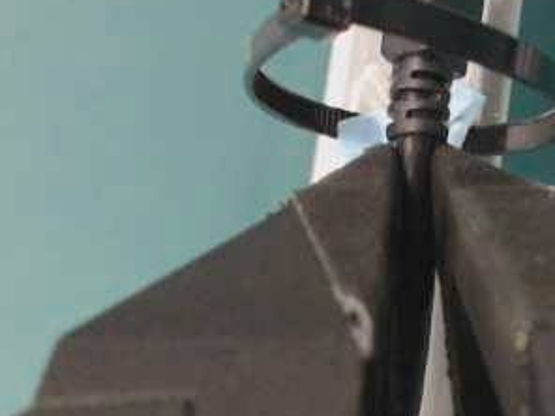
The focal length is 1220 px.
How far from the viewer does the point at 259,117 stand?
0.22 meters

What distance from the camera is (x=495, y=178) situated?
127 mm

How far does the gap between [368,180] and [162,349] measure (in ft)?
0.17

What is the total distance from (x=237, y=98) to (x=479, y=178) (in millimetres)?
99

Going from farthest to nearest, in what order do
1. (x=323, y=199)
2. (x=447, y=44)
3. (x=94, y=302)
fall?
(x=94, y=302), (x=447, y=44), (x=323, y=199)

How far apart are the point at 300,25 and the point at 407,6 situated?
0.02 m

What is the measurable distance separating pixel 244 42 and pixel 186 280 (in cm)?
13.5

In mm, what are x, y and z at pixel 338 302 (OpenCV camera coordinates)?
(4, 7, 86)

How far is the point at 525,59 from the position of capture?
157 millimetres

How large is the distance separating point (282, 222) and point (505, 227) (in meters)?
0.02

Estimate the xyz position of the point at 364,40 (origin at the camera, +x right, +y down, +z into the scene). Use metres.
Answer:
(0.014, -0.027, 0.197)

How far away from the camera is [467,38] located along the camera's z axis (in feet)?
0.49

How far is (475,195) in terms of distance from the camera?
119mm

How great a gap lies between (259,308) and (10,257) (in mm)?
138

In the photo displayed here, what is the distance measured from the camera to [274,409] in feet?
0.24

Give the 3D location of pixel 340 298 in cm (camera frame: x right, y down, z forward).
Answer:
(0.4, 0.6, 8.7)

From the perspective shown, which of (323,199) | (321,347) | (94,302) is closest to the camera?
(321,347)

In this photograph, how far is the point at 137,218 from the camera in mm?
216

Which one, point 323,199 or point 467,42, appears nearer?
point 323,199

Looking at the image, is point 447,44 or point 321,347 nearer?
point 321,347

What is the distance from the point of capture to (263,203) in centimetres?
21.7

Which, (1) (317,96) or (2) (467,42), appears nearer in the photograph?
(2) (467,42)

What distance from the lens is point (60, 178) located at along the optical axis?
0.715ft
